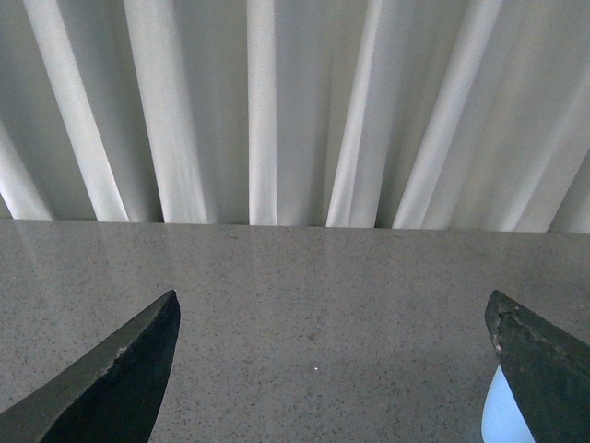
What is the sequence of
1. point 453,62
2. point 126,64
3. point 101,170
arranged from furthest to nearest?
point 101,170
point 126,64
point 453,62

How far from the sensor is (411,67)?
52.2 centimetres

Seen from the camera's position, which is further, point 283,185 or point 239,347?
point 283,185

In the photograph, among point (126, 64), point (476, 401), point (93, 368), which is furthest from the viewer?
point (126, 64)

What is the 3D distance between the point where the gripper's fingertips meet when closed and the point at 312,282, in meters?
0.435

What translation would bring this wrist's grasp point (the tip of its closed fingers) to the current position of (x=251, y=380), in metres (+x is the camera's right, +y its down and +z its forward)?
(-0.056, 0.144, 0.293)

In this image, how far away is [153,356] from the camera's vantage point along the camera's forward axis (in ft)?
0.274

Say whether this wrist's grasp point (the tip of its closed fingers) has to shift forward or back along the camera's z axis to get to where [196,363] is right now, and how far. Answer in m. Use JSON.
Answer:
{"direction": "forward", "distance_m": 0.310}

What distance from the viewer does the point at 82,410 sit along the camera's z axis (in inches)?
2.41

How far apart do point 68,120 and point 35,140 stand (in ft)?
0.329

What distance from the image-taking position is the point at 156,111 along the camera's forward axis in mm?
534

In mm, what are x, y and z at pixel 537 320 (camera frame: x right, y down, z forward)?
(57, 22, 86)

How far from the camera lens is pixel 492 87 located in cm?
51.9

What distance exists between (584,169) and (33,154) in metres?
0.915

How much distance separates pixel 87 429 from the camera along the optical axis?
0.062m

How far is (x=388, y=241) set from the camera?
62.9 cm

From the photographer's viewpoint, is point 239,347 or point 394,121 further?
point 394,121

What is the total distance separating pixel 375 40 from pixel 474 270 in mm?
367

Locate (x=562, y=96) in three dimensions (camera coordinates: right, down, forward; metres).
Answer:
(0.387, -0.188, 0.526)

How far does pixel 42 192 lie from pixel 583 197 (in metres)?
0.944

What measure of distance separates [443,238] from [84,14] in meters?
0.635

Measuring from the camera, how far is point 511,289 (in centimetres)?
53.4

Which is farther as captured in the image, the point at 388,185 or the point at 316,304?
the point at 388,185

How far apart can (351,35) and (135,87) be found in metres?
0.324

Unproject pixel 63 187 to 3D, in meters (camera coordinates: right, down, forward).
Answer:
(-0.415, -0.070, 0.654)

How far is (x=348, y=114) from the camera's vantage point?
54.3 cm

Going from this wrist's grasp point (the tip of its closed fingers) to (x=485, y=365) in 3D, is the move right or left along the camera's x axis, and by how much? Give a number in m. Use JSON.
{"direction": "right", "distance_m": 0.211}
